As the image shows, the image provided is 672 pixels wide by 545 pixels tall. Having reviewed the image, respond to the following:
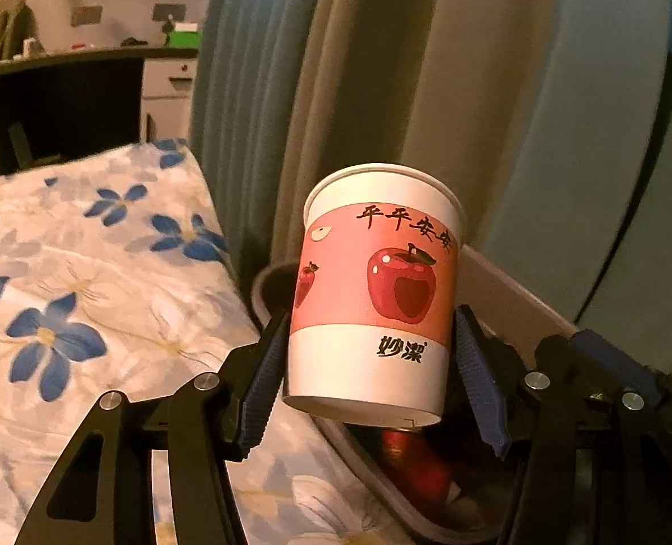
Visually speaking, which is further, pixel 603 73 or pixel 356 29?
pixel 356 29

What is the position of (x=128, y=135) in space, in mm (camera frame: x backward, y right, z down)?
(-1115, -842, -506)

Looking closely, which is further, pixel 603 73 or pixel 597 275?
pixel 597 275

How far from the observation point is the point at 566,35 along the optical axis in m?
0.193

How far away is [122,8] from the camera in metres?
1.071

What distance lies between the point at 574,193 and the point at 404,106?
8.13 inches

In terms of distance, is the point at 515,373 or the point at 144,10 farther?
the point at 144,10

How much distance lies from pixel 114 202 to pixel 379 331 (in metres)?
0.415

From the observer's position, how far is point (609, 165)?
20.4 cm

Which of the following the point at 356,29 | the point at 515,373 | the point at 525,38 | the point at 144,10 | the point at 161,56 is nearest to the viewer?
the point at 515,373

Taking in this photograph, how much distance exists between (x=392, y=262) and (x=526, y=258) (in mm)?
260

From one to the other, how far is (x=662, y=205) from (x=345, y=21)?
0.353 m

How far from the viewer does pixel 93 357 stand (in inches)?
7.81

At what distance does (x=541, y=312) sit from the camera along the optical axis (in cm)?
28.1

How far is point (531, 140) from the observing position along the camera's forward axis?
262 millimetres

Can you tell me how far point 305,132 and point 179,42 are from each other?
4.362ft

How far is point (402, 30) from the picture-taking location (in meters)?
0.299

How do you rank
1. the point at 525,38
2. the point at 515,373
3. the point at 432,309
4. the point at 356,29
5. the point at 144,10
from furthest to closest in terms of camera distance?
the point at 144,10 → the point at 356,29 → the point at 525,38 → the point at 432,309 → the point at 515,373

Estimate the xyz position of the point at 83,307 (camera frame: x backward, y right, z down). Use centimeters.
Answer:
(-23.0, -21.0, 3.6)

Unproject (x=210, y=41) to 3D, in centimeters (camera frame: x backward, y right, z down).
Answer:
(-86.2, -42.3, -70.8)

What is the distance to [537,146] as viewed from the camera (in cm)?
25.8

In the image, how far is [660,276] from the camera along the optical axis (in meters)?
0.180
